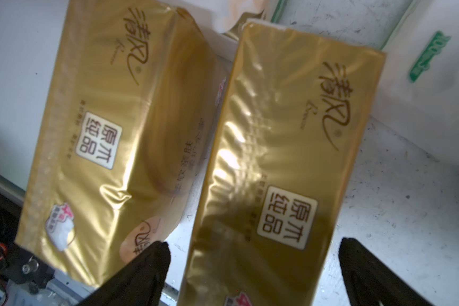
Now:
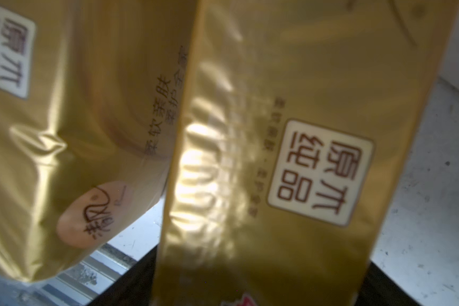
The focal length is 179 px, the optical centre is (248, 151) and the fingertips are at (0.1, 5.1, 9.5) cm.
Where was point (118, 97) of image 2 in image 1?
[161, 161]
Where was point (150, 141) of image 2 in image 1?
[177, 184]
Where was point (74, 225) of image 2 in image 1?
[128, 248]
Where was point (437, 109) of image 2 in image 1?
[395, 154]
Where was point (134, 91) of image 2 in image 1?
[172, 155]
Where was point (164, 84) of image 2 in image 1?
[189, 145]
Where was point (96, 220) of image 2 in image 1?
[141, 244]
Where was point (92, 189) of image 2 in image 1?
[142, 222]
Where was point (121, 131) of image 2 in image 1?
[161, 182]
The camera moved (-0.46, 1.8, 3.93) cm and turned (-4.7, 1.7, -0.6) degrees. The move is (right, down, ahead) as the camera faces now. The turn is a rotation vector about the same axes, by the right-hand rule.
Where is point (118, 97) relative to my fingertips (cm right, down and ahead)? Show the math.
Same point in image 1: (161, 161)
Lens distortion: small
Without the rotation = (161, 161) rotated by (4.7, -1.7, 0.6) degrees = (154, 145)
Shift in y = 145 - 97 = 48 px
Pixels from centre = 145 - 151 = -6 px
Depth = (focal length * move down - pixels from centre * move ahead) / shift = (179 * 1.8 - (-6) * 3.93) / 48 = (322.2 - (-23.58)) / 48 = 345.78 / 48 = 7.2 cm
Right of the camera ≈ -5.3 cm
Down from the camera ≈ -2.0 cm
Offset = (right, down, depth) - fingertips = (-5.3, -2.0, 7.2) - (0.1, 5.1, 9.5) = (-5.4, -7.1, -2.3) cm
Is that point where the fingertips would close? no
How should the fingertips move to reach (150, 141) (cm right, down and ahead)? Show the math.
Same point in image 1: (177, 184)
Lens distortion: small, but non-square pixels can throw off triangulation
Depth by eye ≈ 10.0 cm
Right of the camera = (x - centre x) * depth / focal length = (150 - 248) * 10.0 / 179 = -5.5 cm
Down from the camera = (y - centre y) * depth / focal length = (141 - 151) * 10.0 / 179 = -0.6 cm
Offset = (right, down, depth) - fingertips = (-5.5, -0.6, 10.0) - (0.1, 5.1, 9.5) = (-5.6, -5.7, 0.5) cm
Is that point where the fingertips would close? no
